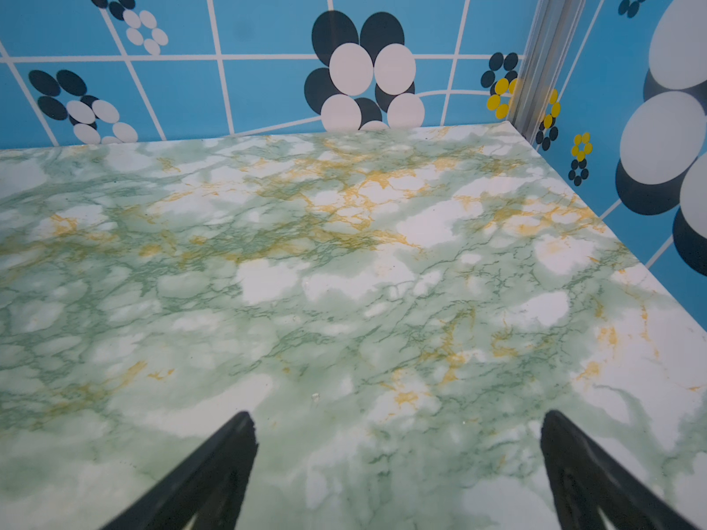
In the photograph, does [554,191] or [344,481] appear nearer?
[344,481]

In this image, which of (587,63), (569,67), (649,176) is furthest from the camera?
(569,67)

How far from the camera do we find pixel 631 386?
0.166 m

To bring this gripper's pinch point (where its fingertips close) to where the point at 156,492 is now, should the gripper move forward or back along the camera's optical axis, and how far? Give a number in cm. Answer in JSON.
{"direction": "back", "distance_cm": 2.8}

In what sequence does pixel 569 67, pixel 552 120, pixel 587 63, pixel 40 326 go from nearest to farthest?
pixel 40 326 < pixel 587 63 < pixel 569 67 < pixel 552 120

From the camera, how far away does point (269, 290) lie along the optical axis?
23.0 centimetres

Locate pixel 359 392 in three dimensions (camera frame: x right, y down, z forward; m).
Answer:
(0.005, 0.070, 0.178)

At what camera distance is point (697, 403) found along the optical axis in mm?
156

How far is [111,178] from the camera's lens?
330 mm

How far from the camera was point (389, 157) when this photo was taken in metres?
0.345

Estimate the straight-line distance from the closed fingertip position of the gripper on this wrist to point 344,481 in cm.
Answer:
7.8

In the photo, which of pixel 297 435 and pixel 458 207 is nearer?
pixel 297 435

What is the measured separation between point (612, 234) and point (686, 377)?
0.130 meters

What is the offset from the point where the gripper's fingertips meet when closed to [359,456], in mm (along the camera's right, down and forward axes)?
(-8, 45, 63)

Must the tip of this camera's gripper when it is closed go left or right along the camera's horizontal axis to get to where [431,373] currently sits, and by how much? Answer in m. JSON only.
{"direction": "right", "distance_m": 0.038}

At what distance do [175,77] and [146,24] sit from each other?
0.157 ft

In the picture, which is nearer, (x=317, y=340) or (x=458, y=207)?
(x=317, y=340)

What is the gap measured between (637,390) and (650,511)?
0.535 feet

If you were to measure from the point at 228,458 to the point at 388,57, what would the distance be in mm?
419

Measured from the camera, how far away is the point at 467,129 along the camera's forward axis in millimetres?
389

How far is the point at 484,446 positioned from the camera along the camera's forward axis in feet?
0.506

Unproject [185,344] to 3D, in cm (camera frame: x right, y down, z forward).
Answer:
(-10.5, 4.7, 20.6)

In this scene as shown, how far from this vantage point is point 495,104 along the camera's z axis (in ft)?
1.363

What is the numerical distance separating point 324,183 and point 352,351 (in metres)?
0.181

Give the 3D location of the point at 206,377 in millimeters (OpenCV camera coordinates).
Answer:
(-85, 62, 191)

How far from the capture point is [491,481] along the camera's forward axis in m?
0.145

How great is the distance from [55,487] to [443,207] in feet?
0.981
